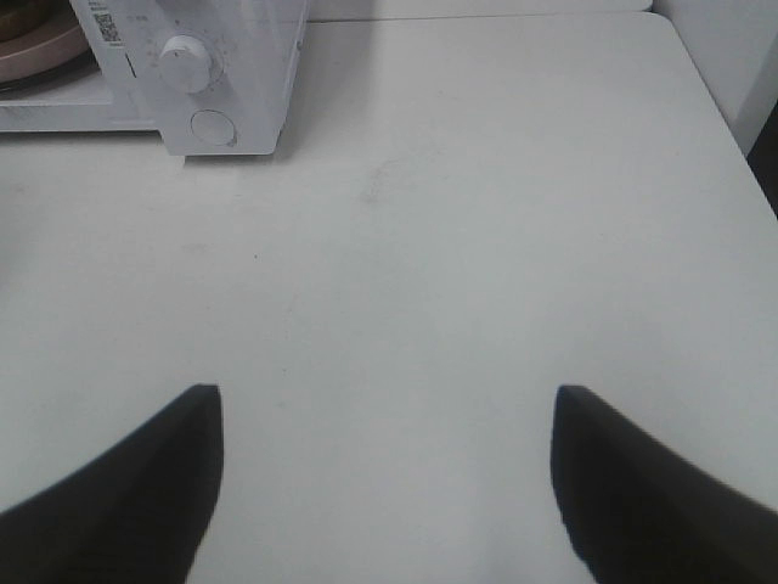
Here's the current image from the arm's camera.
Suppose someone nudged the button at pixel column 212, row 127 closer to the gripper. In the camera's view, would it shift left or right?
Right.

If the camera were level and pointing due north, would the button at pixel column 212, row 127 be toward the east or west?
West.

